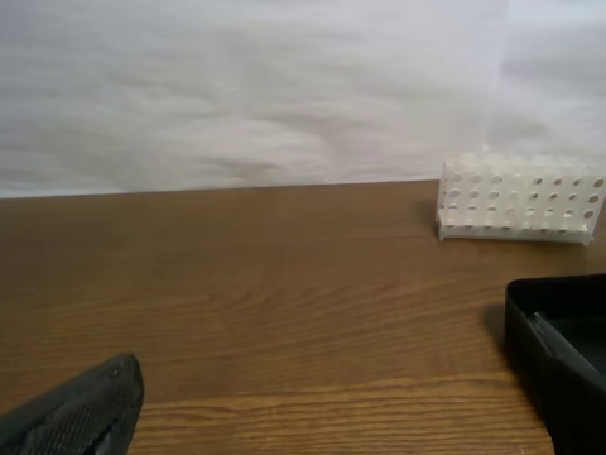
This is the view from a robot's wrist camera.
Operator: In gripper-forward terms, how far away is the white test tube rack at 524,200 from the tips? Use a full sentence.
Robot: The forward distance from the fingertips along the approach axis to the white test tube rack at 524,200 is 37.8 cm.
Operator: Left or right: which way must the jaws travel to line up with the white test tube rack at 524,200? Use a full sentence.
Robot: The side of the gripper that the white test tube rack at 524,200 is on is the right.
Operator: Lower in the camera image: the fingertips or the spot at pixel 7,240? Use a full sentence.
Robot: In the camera image, the fingertips appear lower than the spot at pixel 7,240.
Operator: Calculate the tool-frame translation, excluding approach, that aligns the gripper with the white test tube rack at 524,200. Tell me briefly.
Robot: You'd move 20.7 cm right and 10.8 cm down.
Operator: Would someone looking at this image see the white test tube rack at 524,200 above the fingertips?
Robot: Yes.
